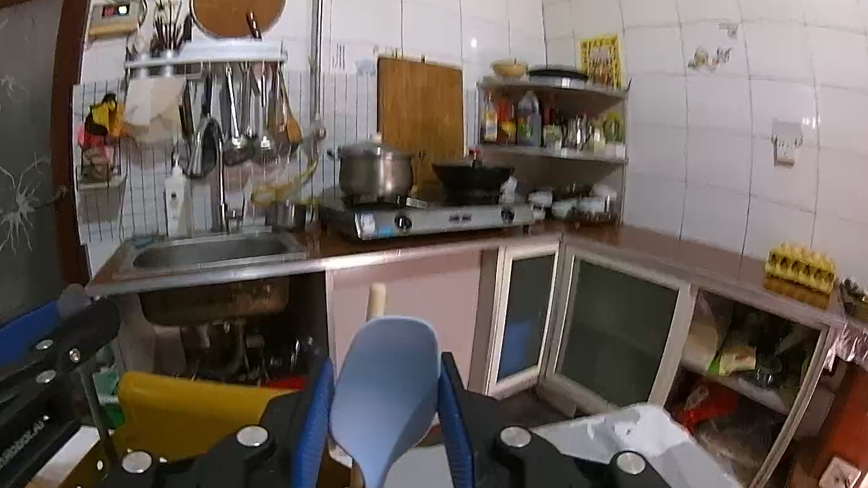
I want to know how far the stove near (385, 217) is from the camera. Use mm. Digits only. 1102
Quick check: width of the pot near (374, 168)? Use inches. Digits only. 9.0
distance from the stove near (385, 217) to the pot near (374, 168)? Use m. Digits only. 0.177
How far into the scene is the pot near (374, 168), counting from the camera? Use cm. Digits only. 117.4
